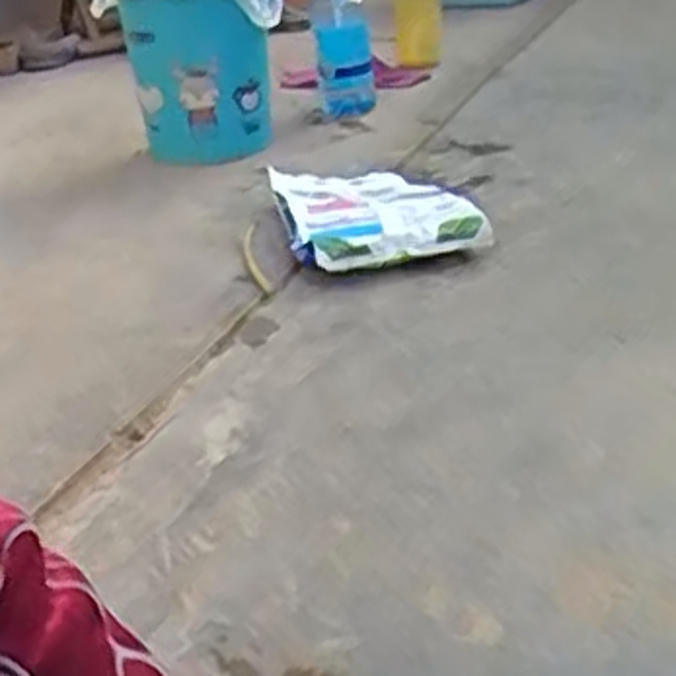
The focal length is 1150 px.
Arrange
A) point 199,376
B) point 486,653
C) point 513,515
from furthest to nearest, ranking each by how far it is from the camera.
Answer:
1. point 199,376
2. point 513,515
3. point 486,653

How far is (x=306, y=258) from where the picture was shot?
133.5cm

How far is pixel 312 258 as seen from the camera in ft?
4.359

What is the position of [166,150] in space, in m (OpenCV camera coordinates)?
(-0.273, -0.298, 1.820)

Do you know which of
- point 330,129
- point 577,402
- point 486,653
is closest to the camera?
point 486,653

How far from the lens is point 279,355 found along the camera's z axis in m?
1.145

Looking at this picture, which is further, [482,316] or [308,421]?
[482,316]

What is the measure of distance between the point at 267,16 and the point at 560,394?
0.978 m

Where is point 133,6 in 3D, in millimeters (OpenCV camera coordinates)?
(-314, -508, 1755)

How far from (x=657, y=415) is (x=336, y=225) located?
529 millimetres

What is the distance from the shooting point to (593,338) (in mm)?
1148

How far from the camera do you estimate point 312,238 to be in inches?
53.02

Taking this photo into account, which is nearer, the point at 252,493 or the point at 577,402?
the point at 252,493

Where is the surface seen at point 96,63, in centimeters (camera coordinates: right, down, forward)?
(-58.2, -66.2, 275.0)

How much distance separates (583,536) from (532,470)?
0.293ft

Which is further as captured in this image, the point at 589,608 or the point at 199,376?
the point at 199,376

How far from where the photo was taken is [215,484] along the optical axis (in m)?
0.925

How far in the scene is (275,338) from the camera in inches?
46.34

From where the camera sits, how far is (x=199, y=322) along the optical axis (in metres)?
1.186

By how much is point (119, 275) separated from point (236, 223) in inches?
8.92

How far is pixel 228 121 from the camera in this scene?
1.795 m

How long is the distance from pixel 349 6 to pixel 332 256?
0.803m

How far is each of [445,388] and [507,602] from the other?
317 millimetres
